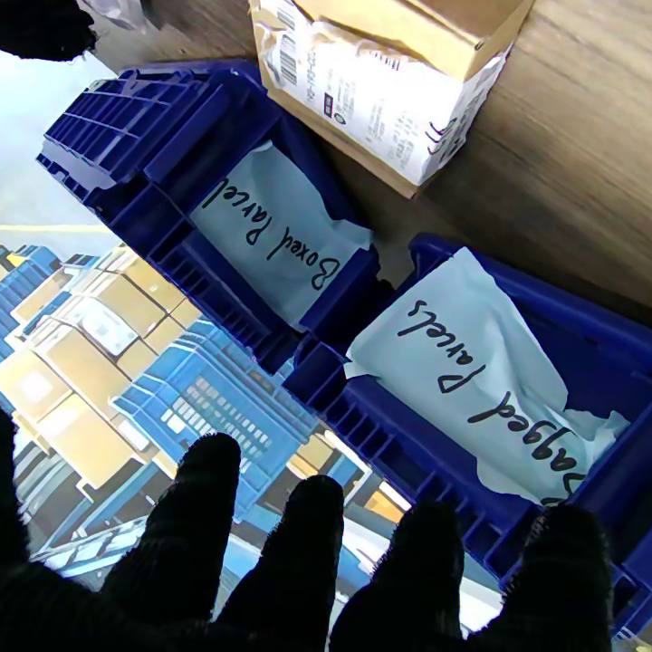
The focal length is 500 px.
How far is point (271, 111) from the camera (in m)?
0.312
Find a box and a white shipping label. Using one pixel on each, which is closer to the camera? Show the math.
Box: pixel (76, 431), depth ≈ 54.6 cm
White shipping label: pixel (262, 218), depth ≈ 35.7 cm
Depths: 35.7 < 54.6
Answer: white shipping label
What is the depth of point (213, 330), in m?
0.586
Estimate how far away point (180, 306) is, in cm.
60.4
